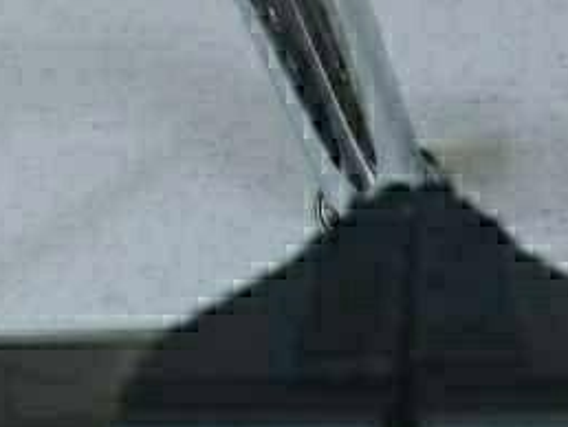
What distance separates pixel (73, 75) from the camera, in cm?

61.5 cm

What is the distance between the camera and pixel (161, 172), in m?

0.576 m

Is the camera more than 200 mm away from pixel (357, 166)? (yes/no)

yes

